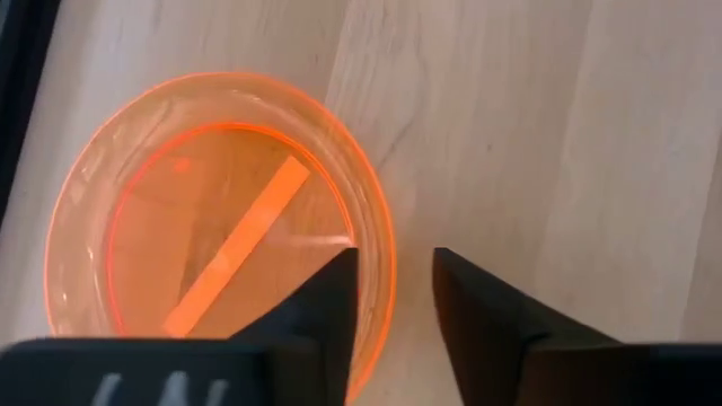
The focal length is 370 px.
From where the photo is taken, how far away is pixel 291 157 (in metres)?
0.158

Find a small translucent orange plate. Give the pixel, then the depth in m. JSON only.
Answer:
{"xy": [214, 236], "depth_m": 0.164}

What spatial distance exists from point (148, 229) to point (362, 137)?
0.111 m

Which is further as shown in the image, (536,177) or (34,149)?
(34,149)

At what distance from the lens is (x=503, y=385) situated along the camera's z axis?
0.065m

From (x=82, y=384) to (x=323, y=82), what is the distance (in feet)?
0.474

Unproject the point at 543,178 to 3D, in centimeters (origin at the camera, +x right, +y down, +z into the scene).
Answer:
(6.7, -1.1, 13.7)

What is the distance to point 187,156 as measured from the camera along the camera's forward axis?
17.0 cm

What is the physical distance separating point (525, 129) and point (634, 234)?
53mm

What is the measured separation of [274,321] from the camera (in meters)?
0.063

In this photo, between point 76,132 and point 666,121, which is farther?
point 76,132

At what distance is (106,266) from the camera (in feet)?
0.571

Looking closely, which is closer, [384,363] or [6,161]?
[384,363]

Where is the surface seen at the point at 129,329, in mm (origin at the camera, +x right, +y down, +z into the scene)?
(-109, 57, 168)

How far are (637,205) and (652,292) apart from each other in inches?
1.20

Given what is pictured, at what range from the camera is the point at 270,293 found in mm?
156

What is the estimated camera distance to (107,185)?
0.178m

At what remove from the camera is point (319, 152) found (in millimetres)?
156
